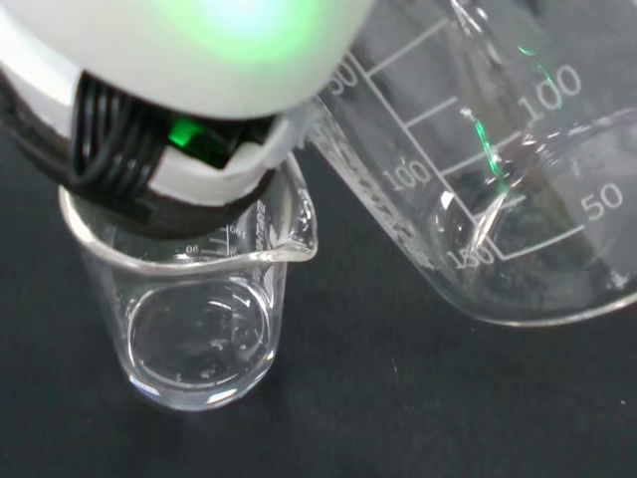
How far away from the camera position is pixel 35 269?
0.27 metres

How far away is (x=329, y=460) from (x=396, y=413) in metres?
0.03

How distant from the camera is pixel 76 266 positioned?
0.893ft

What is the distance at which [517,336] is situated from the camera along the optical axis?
0.902 feet

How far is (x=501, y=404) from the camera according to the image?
252 mm

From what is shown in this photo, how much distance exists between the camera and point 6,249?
0.27 metres

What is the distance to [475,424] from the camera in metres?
0.24

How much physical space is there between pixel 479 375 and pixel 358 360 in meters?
0.05

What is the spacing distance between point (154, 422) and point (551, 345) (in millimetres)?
172

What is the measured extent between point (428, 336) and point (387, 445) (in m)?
0.06

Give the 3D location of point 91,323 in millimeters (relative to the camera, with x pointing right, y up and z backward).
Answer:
(-96, -35, -256)

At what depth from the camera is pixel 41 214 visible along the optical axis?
287 mm

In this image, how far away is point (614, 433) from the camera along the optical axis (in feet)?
0.82

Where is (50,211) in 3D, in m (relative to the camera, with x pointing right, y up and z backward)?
(-0.128, 0.013, -0.289)

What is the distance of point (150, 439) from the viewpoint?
229 mm

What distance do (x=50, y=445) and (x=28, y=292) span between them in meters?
0.07

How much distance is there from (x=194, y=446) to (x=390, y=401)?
7.8 cm

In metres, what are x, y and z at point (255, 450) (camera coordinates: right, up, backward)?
(-0.025, -0.079, -0.230)
